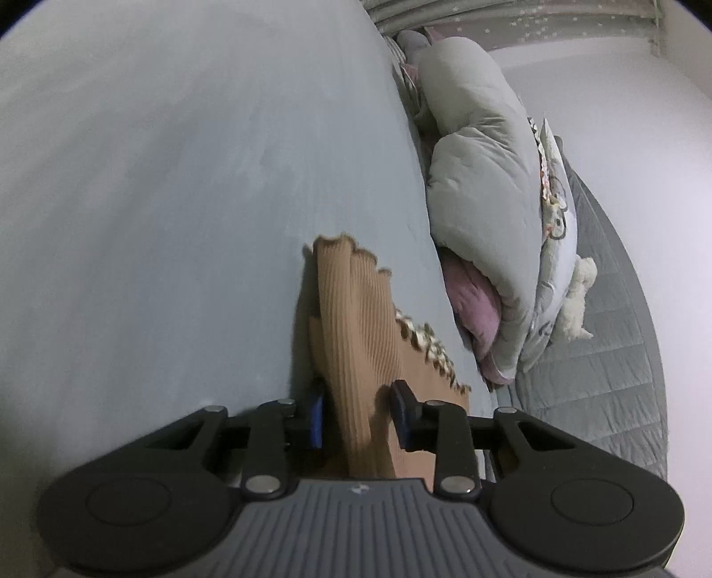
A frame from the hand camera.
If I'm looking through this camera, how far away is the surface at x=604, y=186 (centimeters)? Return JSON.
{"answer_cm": 116.1}
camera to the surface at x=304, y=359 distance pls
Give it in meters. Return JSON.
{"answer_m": 0.148}
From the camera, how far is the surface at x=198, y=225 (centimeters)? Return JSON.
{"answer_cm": 10.5}
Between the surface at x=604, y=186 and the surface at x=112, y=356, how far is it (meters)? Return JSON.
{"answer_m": 1.737}
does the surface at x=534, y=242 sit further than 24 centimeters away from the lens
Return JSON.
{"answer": true}
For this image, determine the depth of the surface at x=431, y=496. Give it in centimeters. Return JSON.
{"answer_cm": 5.6}
